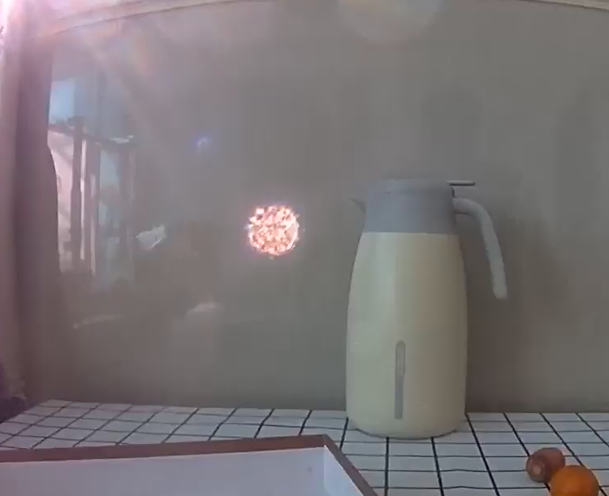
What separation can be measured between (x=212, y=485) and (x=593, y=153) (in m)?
0.606

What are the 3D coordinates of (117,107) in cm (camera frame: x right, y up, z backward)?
(-26.5, 20.6, -82.1)

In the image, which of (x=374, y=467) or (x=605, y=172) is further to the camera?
(x=605, y=172)

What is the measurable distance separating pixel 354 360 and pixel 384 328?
0.056 metres

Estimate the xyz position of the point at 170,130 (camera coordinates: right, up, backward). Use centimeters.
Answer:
(-18.3, 16.4, -80.7)

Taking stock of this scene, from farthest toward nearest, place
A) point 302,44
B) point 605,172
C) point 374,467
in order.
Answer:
1. point 302,44
2. point 605,172
3. point 374,467

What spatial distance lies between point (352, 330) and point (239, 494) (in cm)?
24.4

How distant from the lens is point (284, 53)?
0.785m

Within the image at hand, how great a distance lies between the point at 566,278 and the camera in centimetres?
72.1

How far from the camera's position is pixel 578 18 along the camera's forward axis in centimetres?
72.7

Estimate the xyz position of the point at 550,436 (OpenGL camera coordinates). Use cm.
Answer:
(26.6, -19.9, -59.9)

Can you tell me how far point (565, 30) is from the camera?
28.70 inches

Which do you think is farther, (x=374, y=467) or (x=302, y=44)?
(x=302, y=44)

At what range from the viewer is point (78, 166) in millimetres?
828

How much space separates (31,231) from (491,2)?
0.707 metres

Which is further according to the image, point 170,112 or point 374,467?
point 170,112

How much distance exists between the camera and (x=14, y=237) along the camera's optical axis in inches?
32.43

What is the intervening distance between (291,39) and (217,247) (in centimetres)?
29.2

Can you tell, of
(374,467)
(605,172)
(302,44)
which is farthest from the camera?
(302,44)

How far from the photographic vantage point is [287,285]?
2.547 ft

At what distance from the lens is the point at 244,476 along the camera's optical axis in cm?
46.7

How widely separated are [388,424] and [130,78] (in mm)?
584

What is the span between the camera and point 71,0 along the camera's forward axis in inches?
33.66
